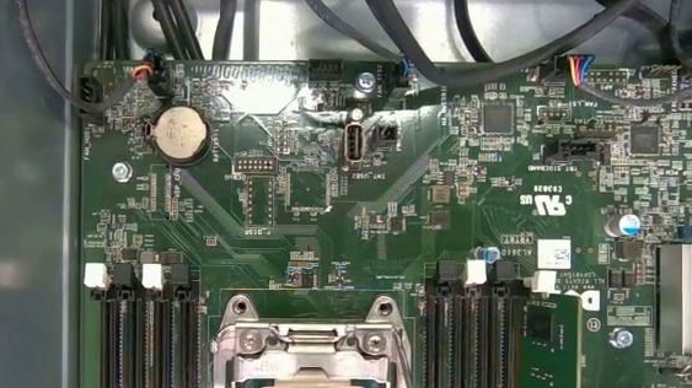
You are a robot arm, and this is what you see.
**Question:** Which side of the photo is the coin battery at x=182, y=135 on, right or left?
[A] left
[B] right
**Answer:** A

**Question:** Swinging the camera to the left, is the coin battery at x=182, y=135 lost from view later or earlier than the middle of the current shot?
[A] earlier
[B] later
**Answer:** B

